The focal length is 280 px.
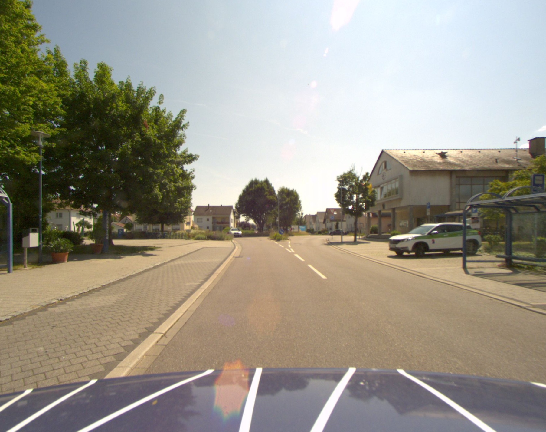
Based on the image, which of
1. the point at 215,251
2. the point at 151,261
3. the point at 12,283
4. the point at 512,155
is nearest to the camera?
the point at 12,283

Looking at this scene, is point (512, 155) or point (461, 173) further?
point (512, 155)

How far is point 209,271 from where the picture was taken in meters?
10.3

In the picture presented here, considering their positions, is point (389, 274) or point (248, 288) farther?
point (389, 274)

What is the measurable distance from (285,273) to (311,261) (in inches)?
146

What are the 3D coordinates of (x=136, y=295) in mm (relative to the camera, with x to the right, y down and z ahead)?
(-3356, 1942, 6486)

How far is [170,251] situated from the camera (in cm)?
1661

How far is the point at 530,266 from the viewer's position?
933 centimetres

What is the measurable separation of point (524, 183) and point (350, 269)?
1188cm

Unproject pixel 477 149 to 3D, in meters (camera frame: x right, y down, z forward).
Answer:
(25.09, -8.11, 35.86)

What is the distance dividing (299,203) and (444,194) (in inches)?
1016

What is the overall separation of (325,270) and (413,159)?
2712 cm

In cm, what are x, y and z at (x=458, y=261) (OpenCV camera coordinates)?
(797, 199, 1223)

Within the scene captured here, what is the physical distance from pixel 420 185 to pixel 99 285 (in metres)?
30.6

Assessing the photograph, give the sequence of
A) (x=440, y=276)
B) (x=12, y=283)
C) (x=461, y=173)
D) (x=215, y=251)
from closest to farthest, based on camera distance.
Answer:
1. (x=12, y=283)
2. (x=440, y=276)
3. (x=215, y=251)
4. (x=461, y=173)

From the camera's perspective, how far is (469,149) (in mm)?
35763

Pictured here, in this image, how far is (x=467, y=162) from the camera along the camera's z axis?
31.1 m

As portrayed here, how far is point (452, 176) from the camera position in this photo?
30.0m

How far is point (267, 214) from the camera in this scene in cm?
5348

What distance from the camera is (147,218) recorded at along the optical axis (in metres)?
39.4

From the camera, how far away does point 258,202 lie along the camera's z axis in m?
49.1

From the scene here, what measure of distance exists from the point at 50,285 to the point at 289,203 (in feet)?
146

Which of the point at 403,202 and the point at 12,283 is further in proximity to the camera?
the point at 403,202
